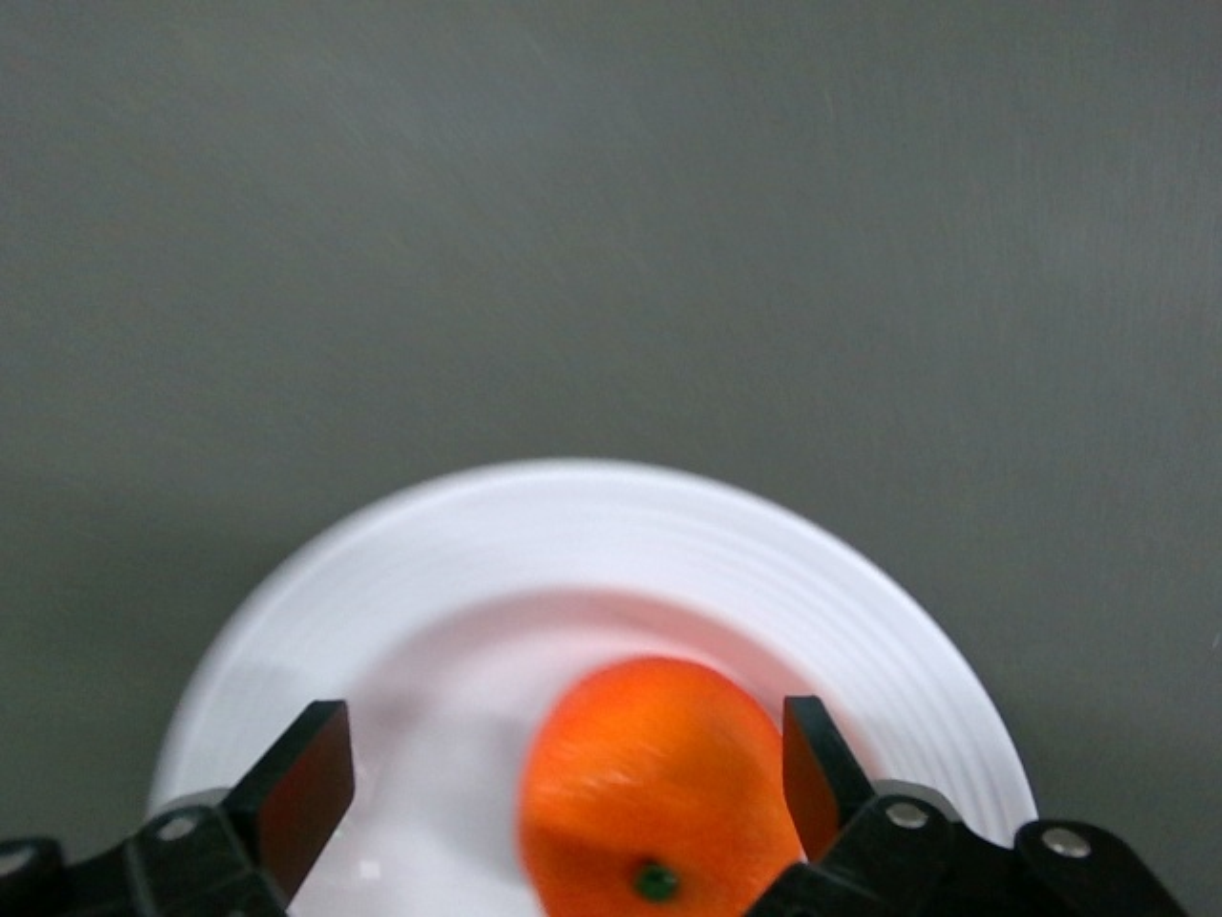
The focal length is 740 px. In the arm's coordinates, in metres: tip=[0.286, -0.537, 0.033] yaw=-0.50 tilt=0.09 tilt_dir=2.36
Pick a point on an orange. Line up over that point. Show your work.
Orange: pixel (652, 816)
Going straight down, the gripper lands at: (570, 746)
Offset right in the image: about 0.019 m
Offset up in the image: about -0.011 m
Image right, in the arm's axes = (cos(yaw), sin(yaw)) = (cos(-0.50), sin(-0.50)) = (0.878, -0.479)
Image up, in the arm's axes = (-sin(yaw), cos(yaw)) = (0.479, 0.878)
Move = offset right * image right + offset up * image up = 0.019 * (0.878, -0.479) + (-0.011) * (0.479, 0.878) = (0.011, -0.019) m
Target = tip + move = (0.286, -0.537) + (0.011, -0.019) = (0.297, -0.556) m
Length of the move = sqrt(0.011^2 + (-0.019)^2) = 0.022 m
Lined up before the move (within 0.02 m)? 0.022 >= 0.02, so no
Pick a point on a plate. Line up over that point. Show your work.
Plate: pixel (455, 602)
Going straight down, the gripper lands at: (570, 746)
Offset right in the image: about -0.035 m
Offset up in the image: about 0.024 m
Image right, in the arm's axes = (cos(yaw), sin(yaw)) = (cos(-0.50), sin(-0.50)) = (0.878, -0.479)
Image up, in the arm's axes = (-sin(yaw), cos(yaw)) = (0.479, 0.878)
Move = offset right * image right + offset up * image up = -0.035 * (0.878, -0.479) + 0.024 * (0.479, 0.878) = (-0.019, 0.038) m
Target = tip + move = (0.286, -0.537) + (-0.019, 0.038) = (0.267, -0.499) m
Length of the move = sqrt((-0.019)^2 + 0.038^2) = 0.042 m
Lined up before the move (within 0.02 m)? 0.042 >= 0.02, so no
